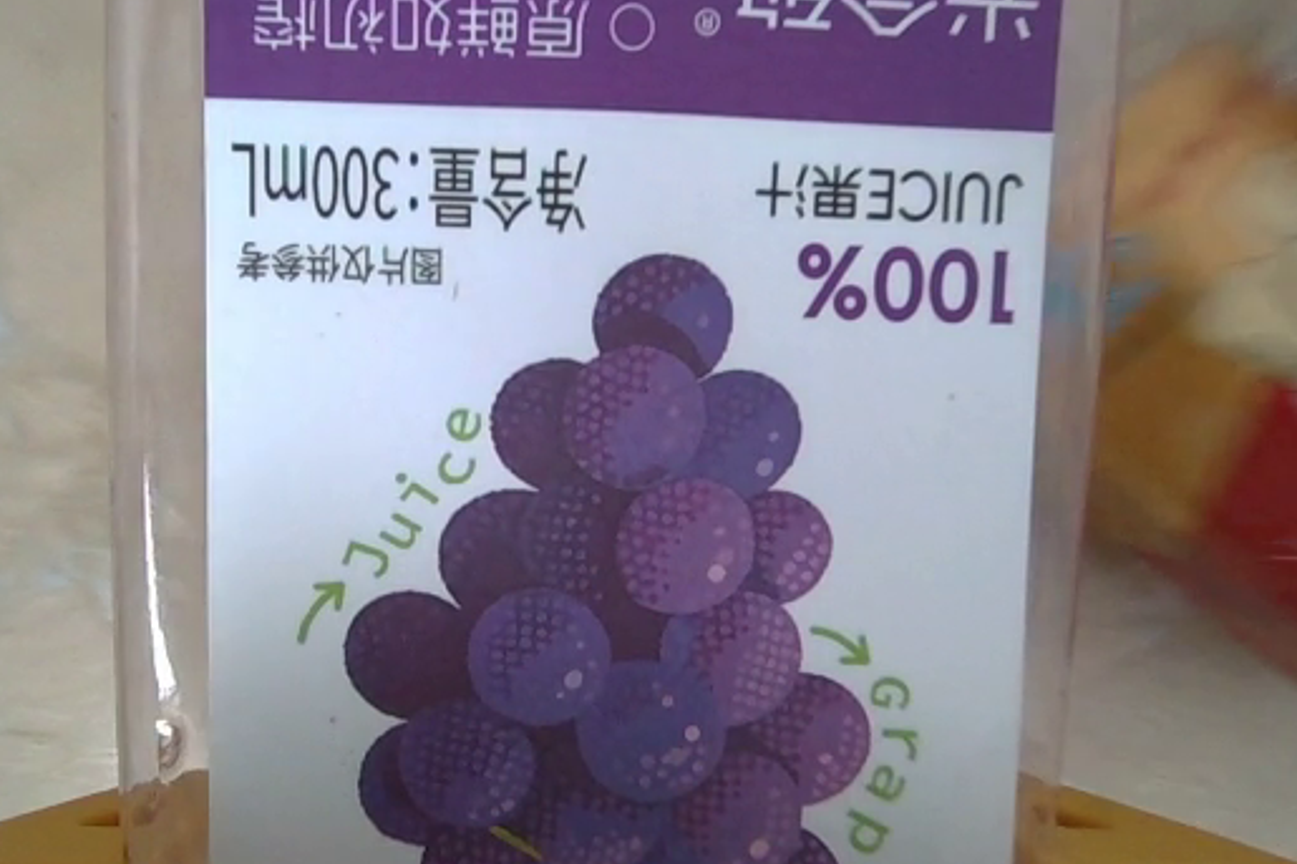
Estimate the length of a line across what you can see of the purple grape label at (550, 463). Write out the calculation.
Physical size ~ 5.1 cm
Endpoints: (210, 463), (1031, 463)
Size in pixels = 1031 - 210 = 821 px
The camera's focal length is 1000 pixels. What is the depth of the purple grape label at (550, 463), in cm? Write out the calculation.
Depth = focal length * physical size / size in pixels = 1000 * 5.1 / 821 = 6.2 cm
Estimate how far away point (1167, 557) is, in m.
0.143
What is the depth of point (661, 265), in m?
0.060
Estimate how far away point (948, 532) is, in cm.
6.2
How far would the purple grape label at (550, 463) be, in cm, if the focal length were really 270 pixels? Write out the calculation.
Depth = focal length * physical size / size in pixels = 270 * 5.1 / 821 = 1.7 cm
